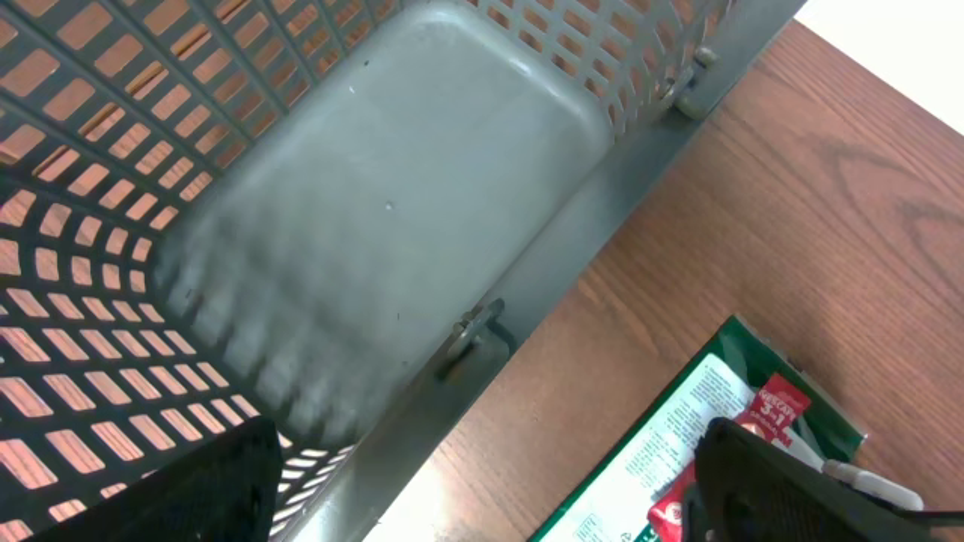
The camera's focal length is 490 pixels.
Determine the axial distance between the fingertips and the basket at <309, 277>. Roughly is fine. 11 inches
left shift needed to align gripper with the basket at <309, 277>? yes
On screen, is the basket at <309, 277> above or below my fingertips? above
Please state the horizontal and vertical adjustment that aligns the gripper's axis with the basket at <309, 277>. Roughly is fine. left: 6 inches, down: 4 inches
